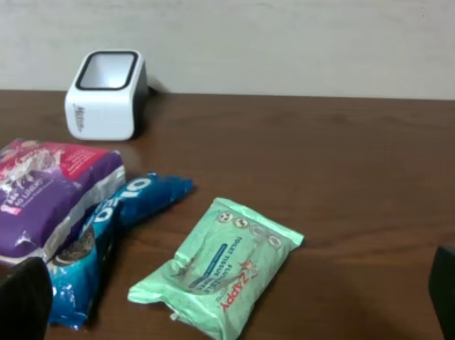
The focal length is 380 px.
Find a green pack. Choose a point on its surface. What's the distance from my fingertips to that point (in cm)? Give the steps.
Where the fingertips would meet: pixel (232, 287), depth ≈ 9.5 cm
Green pack: pixel (208, 283), depth ≈ 25.7 cm
Forward = object depth − fingertip depth = 25.7 − 9.5 = 16.2 cm
Right of the fingertips ≈ -1.6 cm
Down from the fingertips ≈ 5.7 cm
Total distance = √(forward² + right² + down²) = √(16.2² + (-1.6)² + 5.7²) = 17.2 cm
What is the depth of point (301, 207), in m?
0.37
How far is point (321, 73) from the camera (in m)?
0.58
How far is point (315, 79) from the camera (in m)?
0.59
